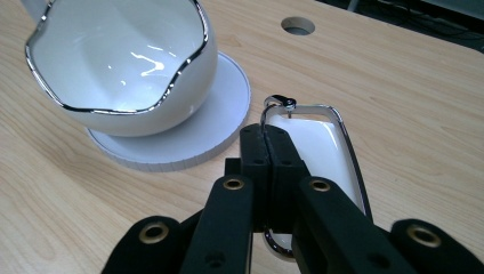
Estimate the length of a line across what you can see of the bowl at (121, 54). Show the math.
Actual size ≈ 12.7 cm
Edge pixels: (31, 68), (215, 68)
Size in pixels = 215 − 31 = 184 px
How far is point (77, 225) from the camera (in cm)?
19.1
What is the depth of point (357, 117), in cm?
26.3
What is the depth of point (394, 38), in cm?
34.9
